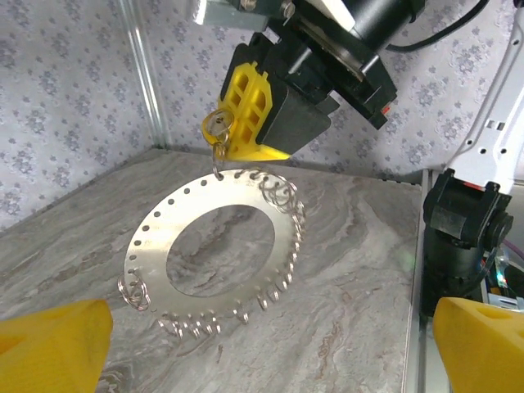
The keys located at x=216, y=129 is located 0.13 meters from the end effector's fingertips.
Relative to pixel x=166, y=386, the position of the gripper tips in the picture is higher.
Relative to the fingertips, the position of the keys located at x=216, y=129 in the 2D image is higher.
